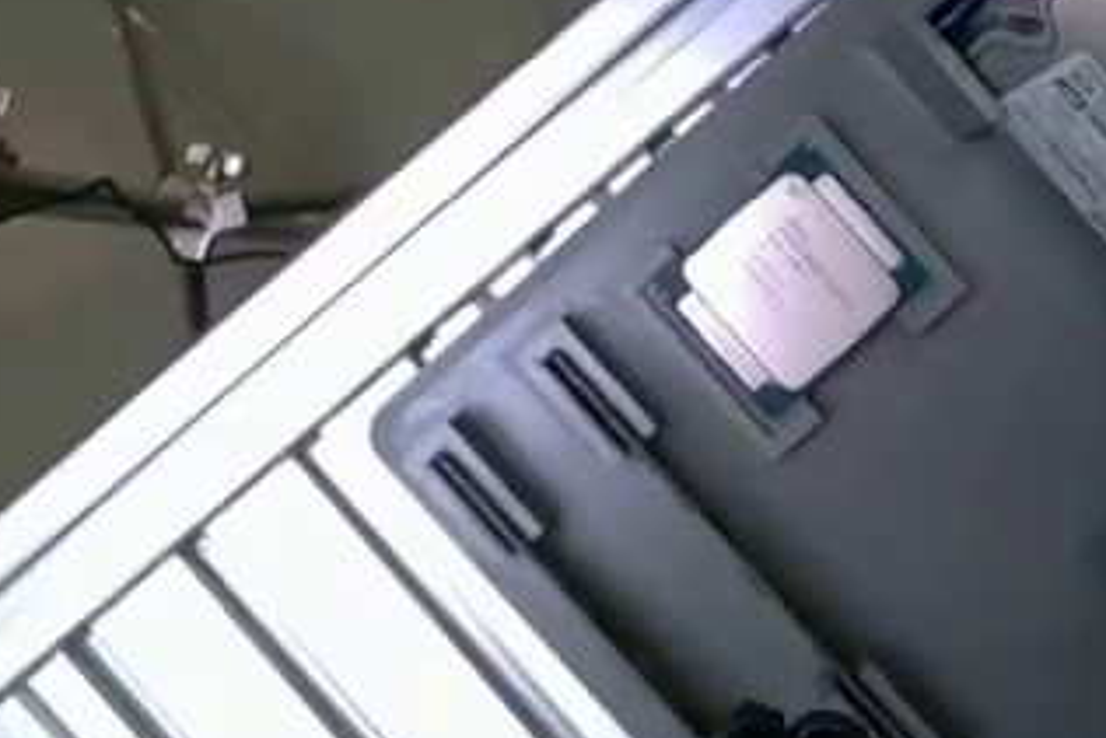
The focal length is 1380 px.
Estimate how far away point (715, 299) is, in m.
0.329
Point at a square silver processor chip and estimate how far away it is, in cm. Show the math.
Position in the image: (792, 285)
Edges: (714, 353), (867, 214)
Span in pixels = sqrt((867 - 714)^2 + (353 - 214)^2) = 207 px
Actual span: about 4.9 cm
Depth = focal length * actual span / span in pixels = 1380 * 4.9 / 207 = 32.7 cm
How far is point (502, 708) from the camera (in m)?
0.356
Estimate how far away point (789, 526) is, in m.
0.342
